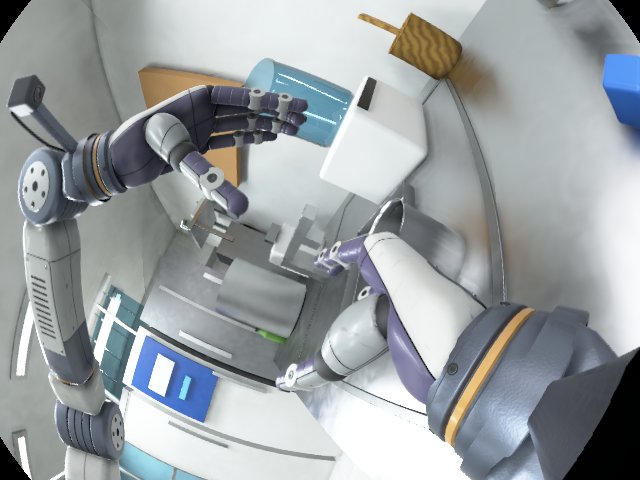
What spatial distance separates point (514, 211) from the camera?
0.201m

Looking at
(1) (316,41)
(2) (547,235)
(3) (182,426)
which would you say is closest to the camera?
(2) (547,235)

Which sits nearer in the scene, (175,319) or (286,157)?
(286,157)

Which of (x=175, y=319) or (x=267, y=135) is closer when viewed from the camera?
(x=267, y=135)

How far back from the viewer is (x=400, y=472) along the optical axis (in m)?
0.166

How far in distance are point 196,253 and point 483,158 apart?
3.921 meters

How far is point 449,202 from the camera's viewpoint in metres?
0.350

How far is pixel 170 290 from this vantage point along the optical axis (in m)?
1.530

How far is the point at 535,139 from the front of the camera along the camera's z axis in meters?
0.176

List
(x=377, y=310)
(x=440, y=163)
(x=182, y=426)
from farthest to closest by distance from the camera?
(x=182, y=426)
(x=440, y=163)
(x=377, y=310)

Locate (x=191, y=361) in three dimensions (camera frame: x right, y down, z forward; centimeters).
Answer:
(-101.7, 96.1, 141.2)

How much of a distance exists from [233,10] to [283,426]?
270.1cm

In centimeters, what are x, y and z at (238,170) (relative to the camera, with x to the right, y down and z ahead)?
(-59.6, -50.8, 153.1)

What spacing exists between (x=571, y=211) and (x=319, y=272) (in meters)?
0.927

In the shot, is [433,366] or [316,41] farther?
[316,41]

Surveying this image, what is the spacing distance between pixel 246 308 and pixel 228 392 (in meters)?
0.908

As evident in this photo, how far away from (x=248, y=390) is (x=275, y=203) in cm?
158.5

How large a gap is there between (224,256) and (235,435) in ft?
5.398

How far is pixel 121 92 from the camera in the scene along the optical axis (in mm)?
1025

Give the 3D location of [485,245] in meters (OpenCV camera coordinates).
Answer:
(0.213, 0.007, 0.238)

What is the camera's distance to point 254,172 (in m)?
1.592

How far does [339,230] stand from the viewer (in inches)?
46.85

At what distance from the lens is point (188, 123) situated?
15.6 centimetres
